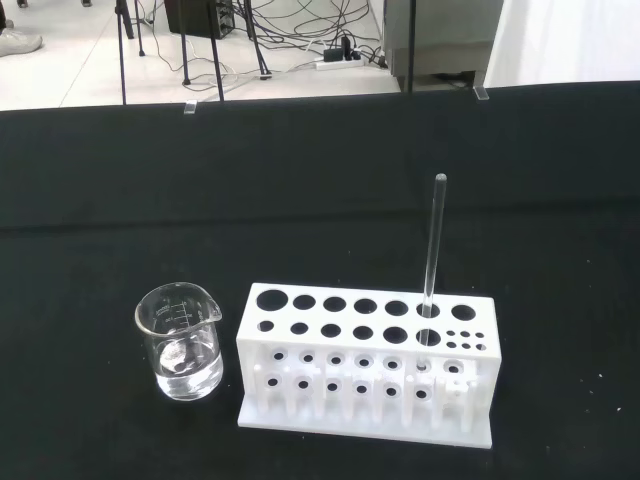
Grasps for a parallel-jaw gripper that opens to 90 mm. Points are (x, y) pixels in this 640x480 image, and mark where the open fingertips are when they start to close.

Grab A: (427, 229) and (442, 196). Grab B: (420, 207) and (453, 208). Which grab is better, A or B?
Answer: B

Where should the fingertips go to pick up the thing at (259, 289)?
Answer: [[414, 210], [450, 200]]

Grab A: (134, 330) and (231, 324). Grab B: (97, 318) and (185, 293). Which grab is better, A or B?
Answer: A

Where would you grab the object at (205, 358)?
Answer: [[131, 341], [227, 313]]

